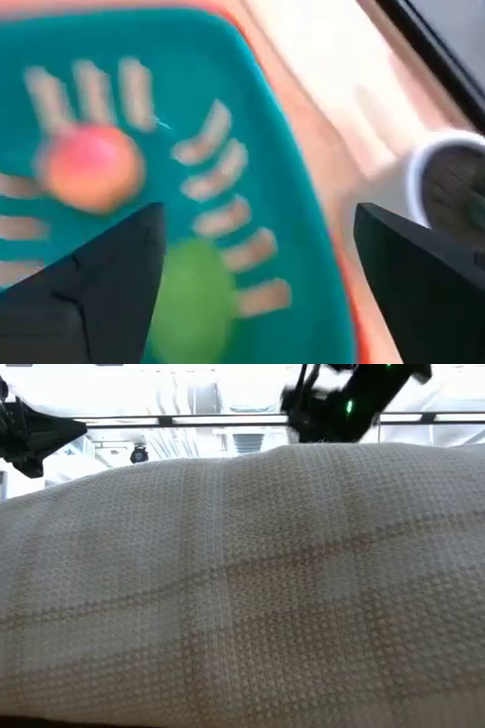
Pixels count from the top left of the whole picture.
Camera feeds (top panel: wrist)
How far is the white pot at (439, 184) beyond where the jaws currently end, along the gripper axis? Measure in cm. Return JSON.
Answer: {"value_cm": 11.3}
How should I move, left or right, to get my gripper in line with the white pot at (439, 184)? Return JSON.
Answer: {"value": "right"}
